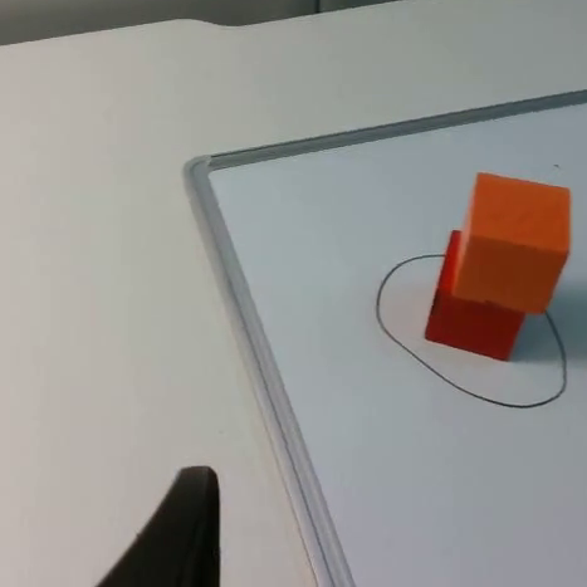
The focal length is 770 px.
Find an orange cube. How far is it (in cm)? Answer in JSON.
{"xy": [515, 238], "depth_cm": 39.0}
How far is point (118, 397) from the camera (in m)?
0.454
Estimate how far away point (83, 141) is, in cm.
62.0
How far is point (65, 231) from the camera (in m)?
0.549
